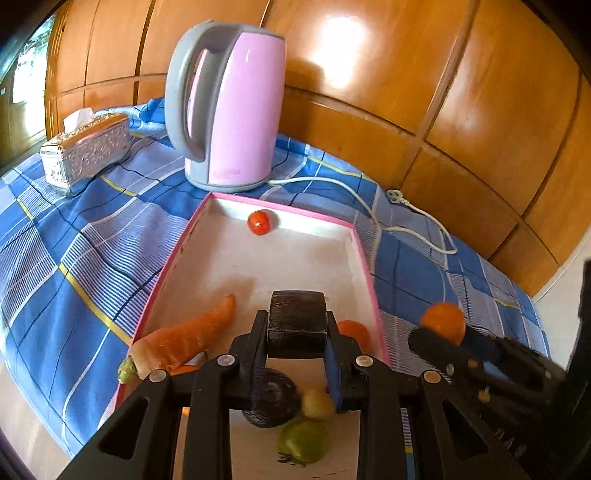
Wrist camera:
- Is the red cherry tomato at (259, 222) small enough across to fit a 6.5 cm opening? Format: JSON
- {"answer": true}
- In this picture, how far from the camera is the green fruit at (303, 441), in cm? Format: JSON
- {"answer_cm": 10.5}
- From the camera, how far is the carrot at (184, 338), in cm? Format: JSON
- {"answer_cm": 12.8}
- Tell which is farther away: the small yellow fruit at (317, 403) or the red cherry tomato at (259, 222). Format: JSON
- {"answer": "red cherry tomato"}
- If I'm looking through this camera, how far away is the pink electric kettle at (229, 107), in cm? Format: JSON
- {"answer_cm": 22.4}
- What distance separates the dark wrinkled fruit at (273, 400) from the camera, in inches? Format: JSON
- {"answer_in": 4.9}
